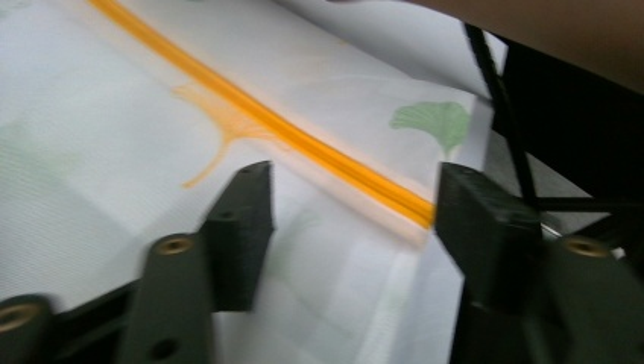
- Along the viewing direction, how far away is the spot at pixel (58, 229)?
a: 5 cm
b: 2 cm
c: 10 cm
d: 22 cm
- c
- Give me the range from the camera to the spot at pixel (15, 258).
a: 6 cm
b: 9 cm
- b
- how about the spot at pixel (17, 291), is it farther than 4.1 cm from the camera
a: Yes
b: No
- a
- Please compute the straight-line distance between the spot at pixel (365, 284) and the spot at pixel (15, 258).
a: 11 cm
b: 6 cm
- a
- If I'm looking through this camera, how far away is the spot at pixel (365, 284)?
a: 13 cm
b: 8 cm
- a
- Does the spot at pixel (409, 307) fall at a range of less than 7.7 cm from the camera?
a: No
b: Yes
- a
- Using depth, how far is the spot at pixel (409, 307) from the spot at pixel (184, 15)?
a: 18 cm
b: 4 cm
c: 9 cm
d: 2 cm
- a
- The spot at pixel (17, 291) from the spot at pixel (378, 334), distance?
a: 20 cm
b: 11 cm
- b
